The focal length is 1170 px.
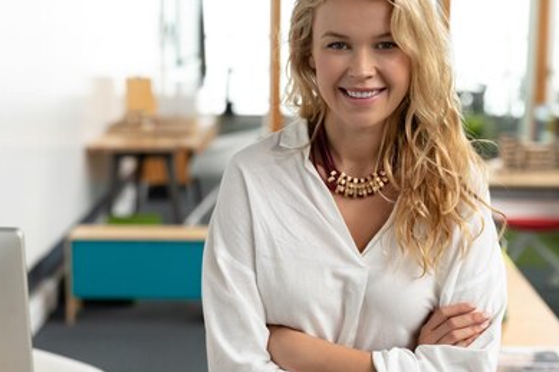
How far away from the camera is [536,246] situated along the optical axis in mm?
9328

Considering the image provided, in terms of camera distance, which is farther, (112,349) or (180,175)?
(180,175)

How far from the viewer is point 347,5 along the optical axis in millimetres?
2085

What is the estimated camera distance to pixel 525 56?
43.2ft

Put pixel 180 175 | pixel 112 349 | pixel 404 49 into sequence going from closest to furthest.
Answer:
pixel 404 49, pixel 112 349, pixel 180 175

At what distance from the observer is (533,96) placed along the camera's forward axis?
1294 cm

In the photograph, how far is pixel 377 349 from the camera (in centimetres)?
218

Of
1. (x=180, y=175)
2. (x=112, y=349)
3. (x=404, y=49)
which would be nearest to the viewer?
(x=404, y=49)

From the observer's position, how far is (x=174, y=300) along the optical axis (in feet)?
25.7

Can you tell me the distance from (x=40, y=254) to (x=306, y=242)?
5.46 meters

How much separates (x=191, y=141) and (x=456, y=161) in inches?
289

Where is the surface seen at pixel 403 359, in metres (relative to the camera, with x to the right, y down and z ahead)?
(0.22, 0.31, 2.10)

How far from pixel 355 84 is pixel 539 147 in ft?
18.4

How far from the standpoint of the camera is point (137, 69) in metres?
11.9

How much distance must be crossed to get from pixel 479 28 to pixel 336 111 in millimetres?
11445

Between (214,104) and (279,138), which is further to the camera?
(214,104)

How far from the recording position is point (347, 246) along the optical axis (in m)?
2.13

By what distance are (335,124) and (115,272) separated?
4882mm

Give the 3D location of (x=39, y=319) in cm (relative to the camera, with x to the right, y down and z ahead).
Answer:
(-146, 81, 702)

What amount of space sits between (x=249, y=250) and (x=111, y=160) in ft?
27.2

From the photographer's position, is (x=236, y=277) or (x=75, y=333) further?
(x=75, y=333)

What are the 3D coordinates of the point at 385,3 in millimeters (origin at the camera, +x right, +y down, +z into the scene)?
(187, -321, 2075)

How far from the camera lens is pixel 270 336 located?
218 centimetres
